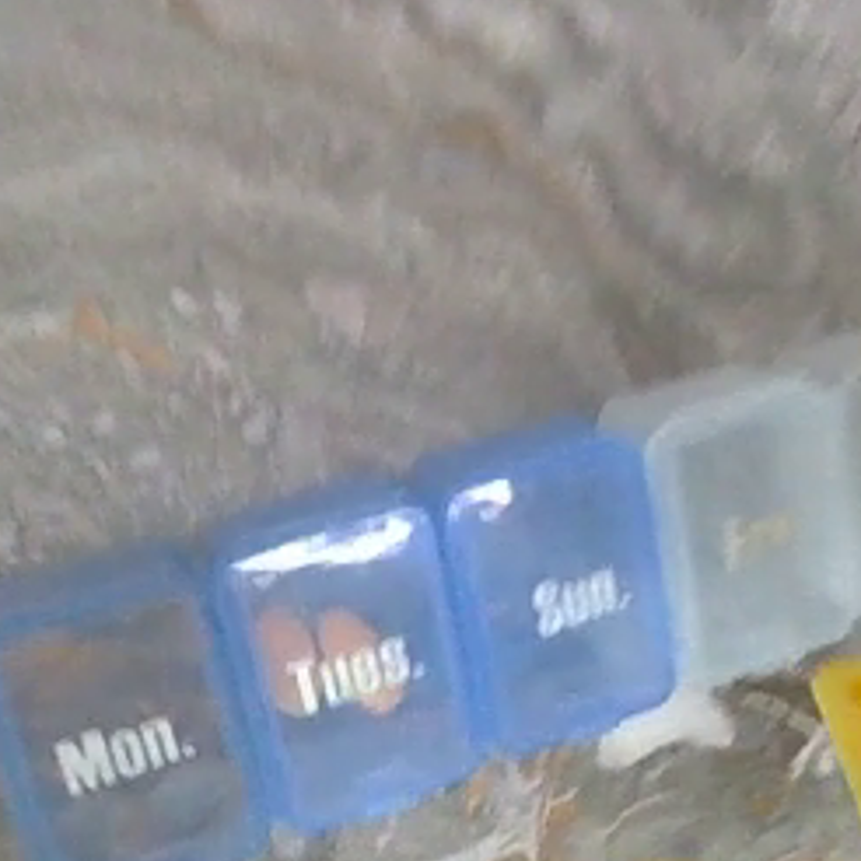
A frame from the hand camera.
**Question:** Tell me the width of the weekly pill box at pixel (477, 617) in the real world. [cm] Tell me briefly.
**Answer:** About 2.9 cm across.

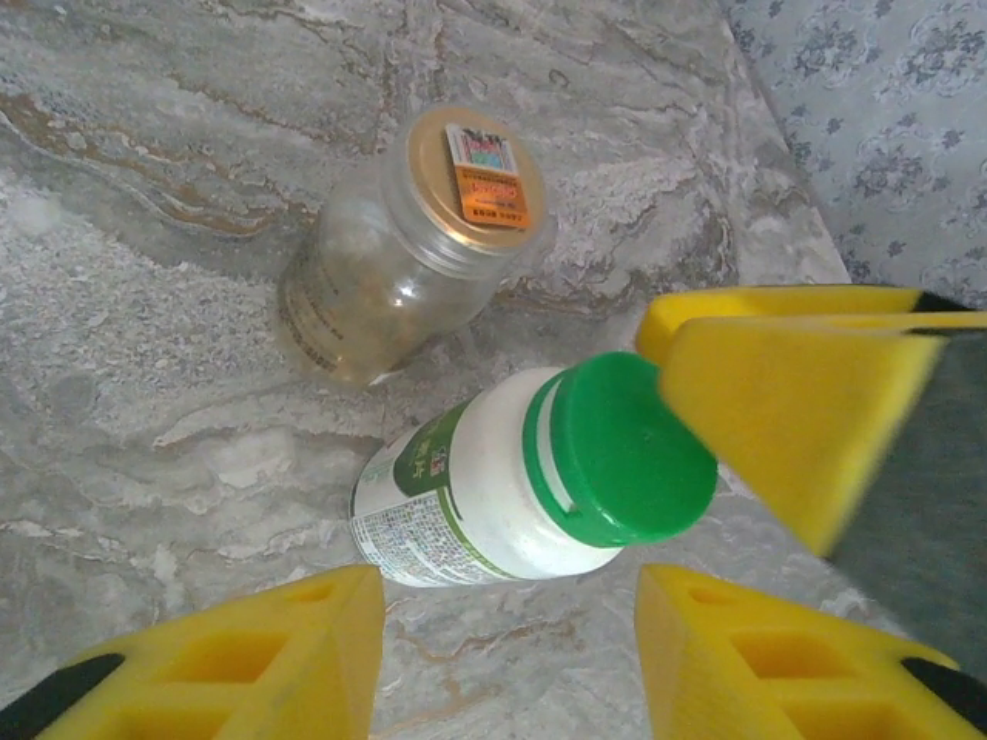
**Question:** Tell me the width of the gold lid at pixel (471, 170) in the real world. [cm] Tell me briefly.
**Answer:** About 3.7 cm across.

